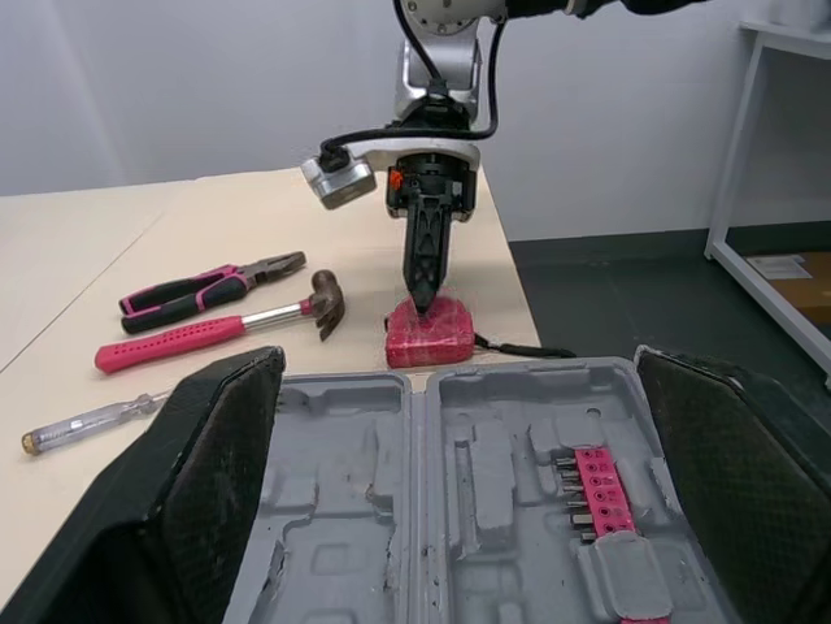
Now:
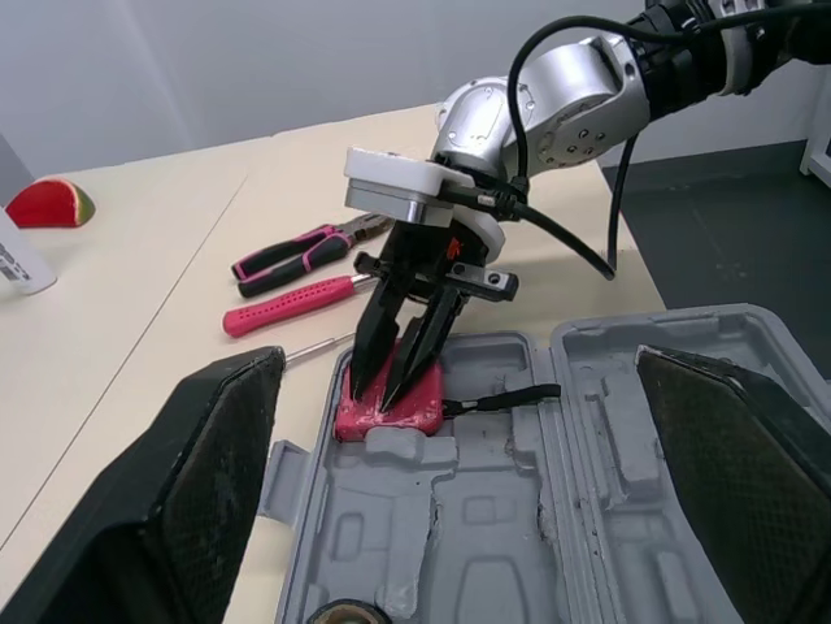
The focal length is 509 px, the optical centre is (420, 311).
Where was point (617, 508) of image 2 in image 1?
[470, 558]
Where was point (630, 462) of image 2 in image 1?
[485, 509]
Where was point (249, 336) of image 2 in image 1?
[124, 372]
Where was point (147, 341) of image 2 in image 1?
[8, 373]
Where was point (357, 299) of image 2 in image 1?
[245, 341]
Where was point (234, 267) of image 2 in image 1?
[122, 302]
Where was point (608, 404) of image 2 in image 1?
[473, 451]
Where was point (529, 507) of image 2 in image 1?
[381, 556]
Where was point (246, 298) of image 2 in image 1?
[129, 334]
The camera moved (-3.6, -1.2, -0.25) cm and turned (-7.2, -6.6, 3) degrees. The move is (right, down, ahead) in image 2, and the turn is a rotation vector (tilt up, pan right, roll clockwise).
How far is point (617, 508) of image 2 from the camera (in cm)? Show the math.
In image 1: (470, 558)
Lens distortion: small
Without the rotation = (470, 558) rotated by (7.2, 6.6, -3) degrees = (537, 483)
Disparity in x = 537 − 617 = -80 px
Pixels from centre = 537 − 420 = 117 px
Depth = (focal length × move right − pixels from centre × move ahead) ÷ disparity = (509 × (-3.6) − 117 × (-0.25)) ÷ (-80) = (-1832.4 − (-29.25)) ÷ (-80) = -1803.15 ÷ (-80) = 22.5 cm
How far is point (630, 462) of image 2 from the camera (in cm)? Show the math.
In image 1: (485, 509)
Lens distortion: small
Without the rotation = (485, 509) rotated by (7.2, 6.6, -3) degrees = (551, 437)
Disparity in x = 551 − 630 = -79 px
Pixels from centre = 551 − 420 = 131 px
Depth = (focal length × move right − pixels from centre × move ahead) ÷ disparity = (509 × (-3.6) − 131 × (-0.25)) ÷ (-79) = (-1832.4 − (-32.75)) ÷ (-79) = -1799.65 ÷ (-79) = 22.8 cm
